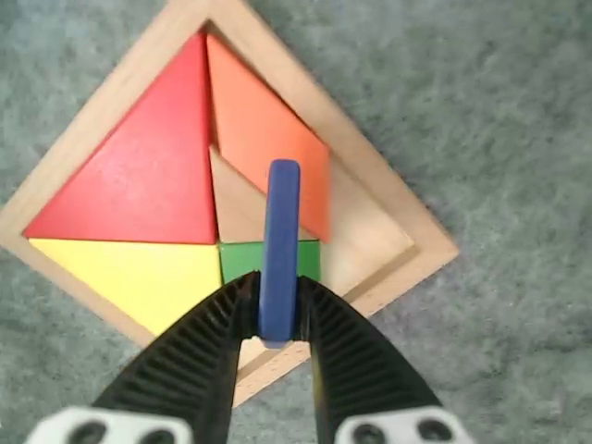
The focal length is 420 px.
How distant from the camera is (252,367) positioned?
0.605 ft

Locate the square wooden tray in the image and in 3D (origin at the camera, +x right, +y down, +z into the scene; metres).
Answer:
(426, 241), at (0.049, 0.009, 0.152)

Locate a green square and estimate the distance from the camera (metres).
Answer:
(237,259), 0.160 metres

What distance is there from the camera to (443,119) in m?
0.140

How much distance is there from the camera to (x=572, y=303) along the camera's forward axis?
6.70 inches

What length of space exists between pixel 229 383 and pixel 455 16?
0.396ft

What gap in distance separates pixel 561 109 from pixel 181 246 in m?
0.140

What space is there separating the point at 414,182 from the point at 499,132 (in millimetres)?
31

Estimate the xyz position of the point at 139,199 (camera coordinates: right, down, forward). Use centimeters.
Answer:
(-5.4, -0.6, 15.1)

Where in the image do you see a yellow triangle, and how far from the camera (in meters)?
(140, 274), 0.168 meters

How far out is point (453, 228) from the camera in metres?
0.158

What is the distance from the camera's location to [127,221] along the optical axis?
0.155 m

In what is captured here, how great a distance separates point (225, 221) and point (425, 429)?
3.85 inches

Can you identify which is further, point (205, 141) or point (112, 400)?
point (205, 141)

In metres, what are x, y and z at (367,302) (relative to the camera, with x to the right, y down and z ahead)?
(0.030, 0.034, 0.165)

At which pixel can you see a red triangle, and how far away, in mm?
[140,177], 147 mm

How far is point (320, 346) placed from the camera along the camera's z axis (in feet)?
0.322

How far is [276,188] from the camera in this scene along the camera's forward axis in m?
0.117

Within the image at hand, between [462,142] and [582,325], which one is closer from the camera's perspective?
[462,142]

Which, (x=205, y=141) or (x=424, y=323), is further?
(x=424, y=323)

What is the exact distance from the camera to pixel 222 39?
12.7cm
